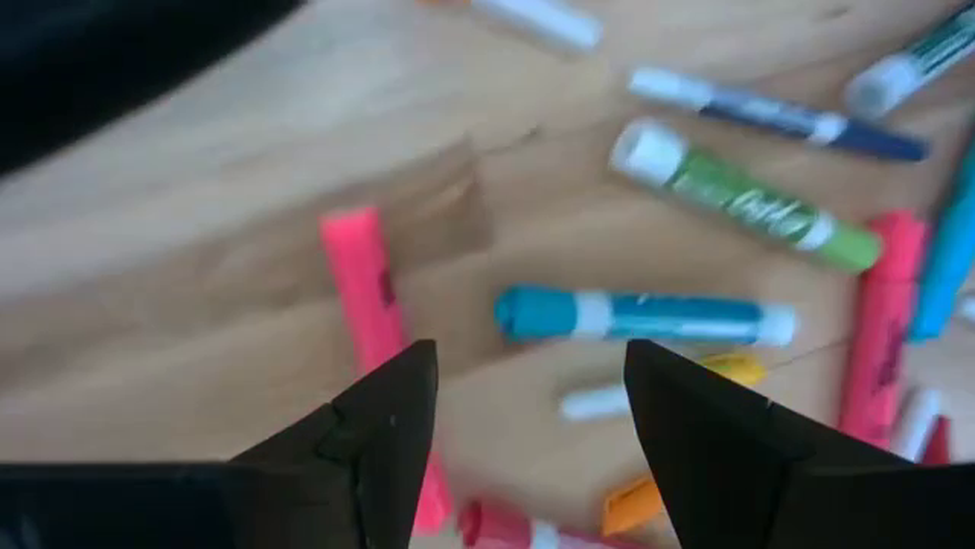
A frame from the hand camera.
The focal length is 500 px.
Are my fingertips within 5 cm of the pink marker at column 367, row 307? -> no
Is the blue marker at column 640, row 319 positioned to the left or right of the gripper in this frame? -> right
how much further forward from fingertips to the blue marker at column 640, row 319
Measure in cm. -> about 7.3 cm
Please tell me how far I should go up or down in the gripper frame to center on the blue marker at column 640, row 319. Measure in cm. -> down: 2.2 cm
